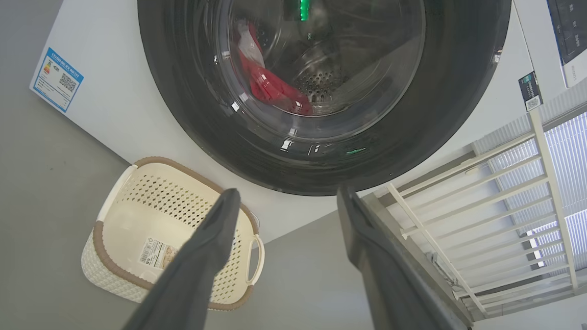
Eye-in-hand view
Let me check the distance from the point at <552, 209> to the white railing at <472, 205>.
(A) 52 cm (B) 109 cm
A
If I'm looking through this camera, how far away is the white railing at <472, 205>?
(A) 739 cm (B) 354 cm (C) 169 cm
C
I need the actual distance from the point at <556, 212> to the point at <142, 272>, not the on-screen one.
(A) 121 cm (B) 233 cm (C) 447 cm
B
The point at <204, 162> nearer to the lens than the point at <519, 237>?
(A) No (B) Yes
B
